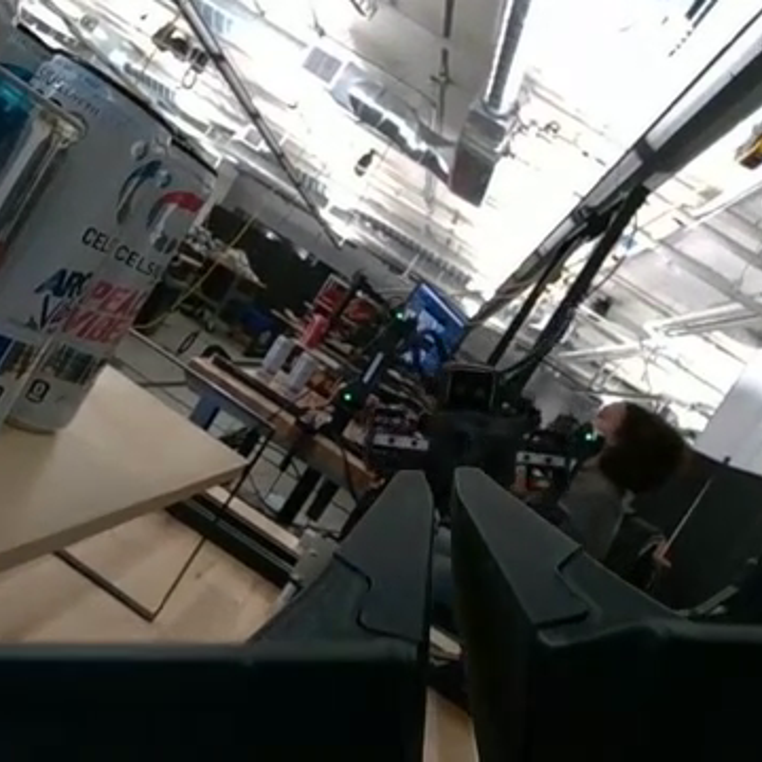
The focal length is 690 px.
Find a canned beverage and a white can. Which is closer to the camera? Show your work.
Canned beverage: at (30, 53), depth ≈ 27.4 cm
White can: at (161, 200), depth ≈ 32.3 cm
Comparison: 27.4 < 32.3
Answer: canned beverage
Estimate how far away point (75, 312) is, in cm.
31.3
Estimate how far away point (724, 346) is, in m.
4.932
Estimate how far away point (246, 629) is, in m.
0.613
